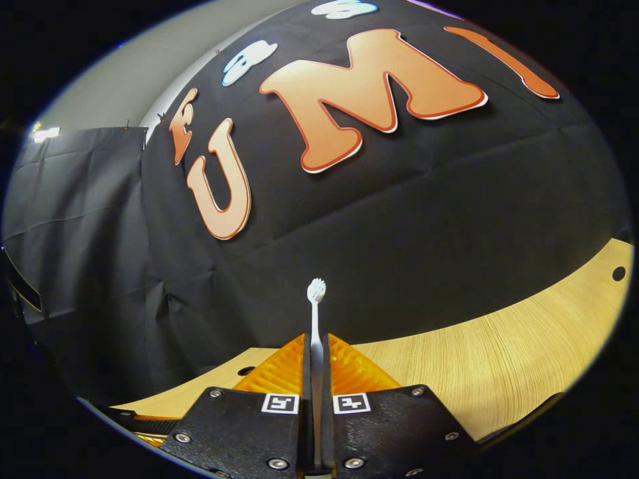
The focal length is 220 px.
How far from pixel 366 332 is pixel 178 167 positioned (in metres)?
0.887

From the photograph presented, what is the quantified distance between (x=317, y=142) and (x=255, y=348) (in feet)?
2.145

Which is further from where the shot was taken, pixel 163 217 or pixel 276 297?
pixel 163 217

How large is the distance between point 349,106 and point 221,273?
593mm

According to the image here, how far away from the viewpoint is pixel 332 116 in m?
0.319

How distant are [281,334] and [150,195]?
34.17 inches

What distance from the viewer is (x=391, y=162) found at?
0.976 ft

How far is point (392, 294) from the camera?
13.67 inches

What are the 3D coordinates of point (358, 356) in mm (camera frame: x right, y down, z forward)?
(23, 77, 106)

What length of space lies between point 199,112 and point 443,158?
2.545 ft

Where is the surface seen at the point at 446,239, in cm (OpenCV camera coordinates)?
(19.2, -0.1, 28.3)

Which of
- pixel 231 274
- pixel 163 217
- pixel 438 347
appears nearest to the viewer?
pixel 438 347

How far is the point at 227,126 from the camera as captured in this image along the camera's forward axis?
459mm

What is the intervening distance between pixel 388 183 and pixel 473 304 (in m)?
0.271

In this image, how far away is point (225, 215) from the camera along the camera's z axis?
526 millimetres

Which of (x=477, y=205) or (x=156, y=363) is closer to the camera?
(x=477, y=205)

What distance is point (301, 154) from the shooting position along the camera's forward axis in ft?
1.216

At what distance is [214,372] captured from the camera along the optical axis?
1.452 feet

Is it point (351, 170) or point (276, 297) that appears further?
point (276, 297)

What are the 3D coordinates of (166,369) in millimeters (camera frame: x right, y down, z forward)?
(-628, 605, 545)

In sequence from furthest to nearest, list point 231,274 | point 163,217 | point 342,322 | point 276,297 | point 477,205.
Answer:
point 163,217, point 231,274, point 276,297, point 342,322, point 477,205

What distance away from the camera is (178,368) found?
58.0cm

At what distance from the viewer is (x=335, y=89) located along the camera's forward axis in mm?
297
